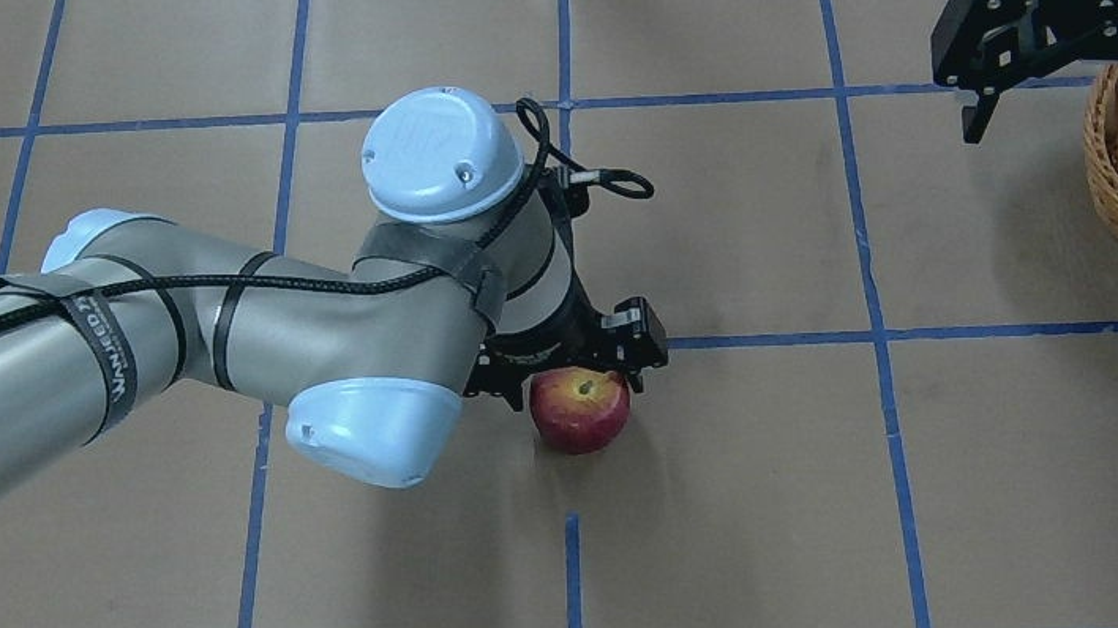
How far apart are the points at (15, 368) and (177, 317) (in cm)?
10.1
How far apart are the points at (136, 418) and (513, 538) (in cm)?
31.8
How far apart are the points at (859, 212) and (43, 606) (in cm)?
71.2
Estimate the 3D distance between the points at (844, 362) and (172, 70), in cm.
66.2
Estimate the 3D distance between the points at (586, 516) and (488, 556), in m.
0.079
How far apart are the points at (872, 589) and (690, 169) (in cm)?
38.0
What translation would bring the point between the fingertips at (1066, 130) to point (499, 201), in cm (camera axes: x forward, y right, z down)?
0.2, -28.1, 3.5
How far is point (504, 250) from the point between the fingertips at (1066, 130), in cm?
28.6
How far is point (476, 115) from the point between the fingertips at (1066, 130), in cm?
29.3
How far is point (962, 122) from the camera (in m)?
0.542
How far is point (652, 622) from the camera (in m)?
0.791
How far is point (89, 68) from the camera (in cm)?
103.3
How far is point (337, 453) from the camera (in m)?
0.526
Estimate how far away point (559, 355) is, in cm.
69.4
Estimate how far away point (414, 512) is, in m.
0.834
